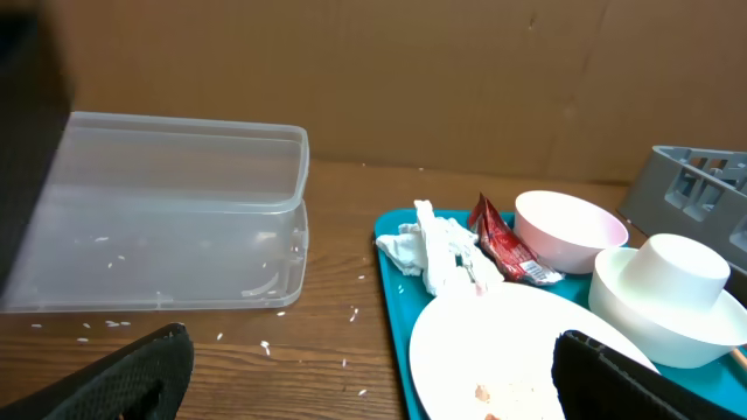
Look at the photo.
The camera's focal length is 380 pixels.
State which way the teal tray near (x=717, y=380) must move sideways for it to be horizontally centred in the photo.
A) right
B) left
B
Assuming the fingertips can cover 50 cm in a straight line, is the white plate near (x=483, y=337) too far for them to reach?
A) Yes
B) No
B
